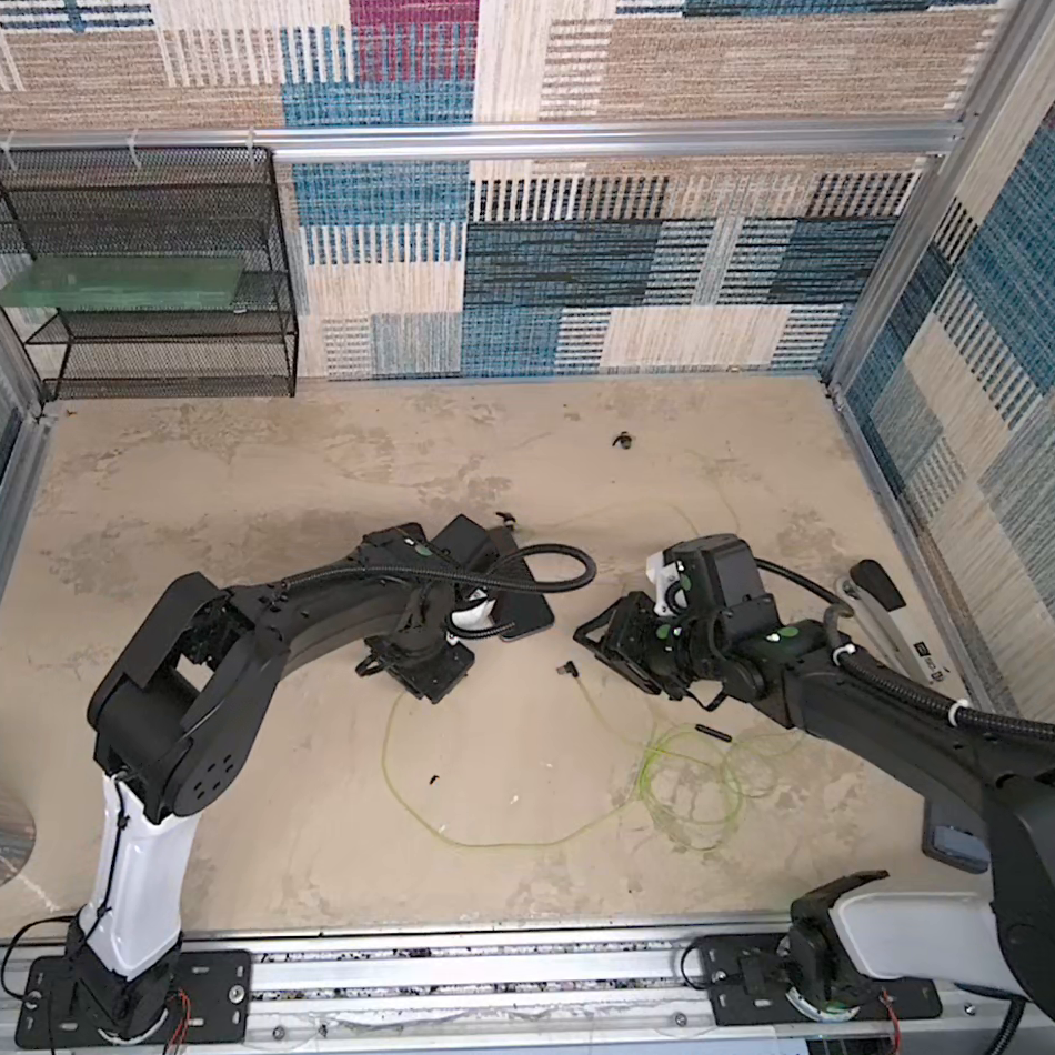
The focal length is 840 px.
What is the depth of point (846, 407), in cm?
126.0
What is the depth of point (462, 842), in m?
0.834
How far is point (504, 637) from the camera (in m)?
0.969
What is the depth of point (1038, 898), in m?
0.435
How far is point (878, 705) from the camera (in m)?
0.557
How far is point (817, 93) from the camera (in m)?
0.946
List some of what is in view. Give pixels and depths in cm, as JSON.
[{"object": "black wire mesh shelf", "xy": [140, 272], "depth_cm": 108.3}, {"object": "green board on shelf", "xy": [27, 282], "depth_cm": 103.1}]
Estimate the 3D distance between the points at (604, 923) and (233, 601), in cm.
52.3
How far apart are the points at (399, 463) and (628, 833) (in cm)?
53.4
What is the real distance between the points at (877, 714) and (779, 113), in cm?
70.6
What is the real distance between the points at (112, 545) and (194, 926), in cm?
46.3
